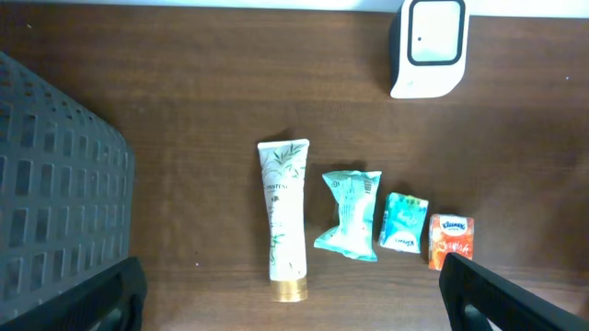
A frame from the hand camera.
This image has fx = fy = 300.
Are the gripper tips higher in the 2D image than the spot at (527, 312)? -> yes
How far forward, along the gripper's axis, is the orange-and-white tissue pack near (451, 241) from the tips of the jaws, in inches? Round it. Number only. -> 10
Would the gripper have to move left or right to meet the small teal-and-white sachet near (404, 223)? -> right
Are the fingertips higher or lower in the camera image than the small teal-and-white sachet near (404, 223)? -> lower
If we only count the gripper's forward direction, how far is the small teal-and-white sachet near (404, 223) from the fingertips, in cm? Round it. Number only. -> 25
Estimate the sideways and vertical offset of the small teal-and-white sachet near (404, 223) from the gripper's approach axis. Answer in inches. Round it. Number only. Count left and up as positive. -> (-6, -7)
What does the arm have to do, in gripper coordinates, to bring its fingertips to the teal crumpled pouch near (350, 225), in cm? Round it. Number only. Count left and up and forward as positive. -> (-7, -17, 24)
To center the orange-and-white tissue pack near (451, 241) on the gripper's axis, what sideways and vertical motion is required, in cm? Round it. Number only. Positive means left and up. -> (-21, -20)
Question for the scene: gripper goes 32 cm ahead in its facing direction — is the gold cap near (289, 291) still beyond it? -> no
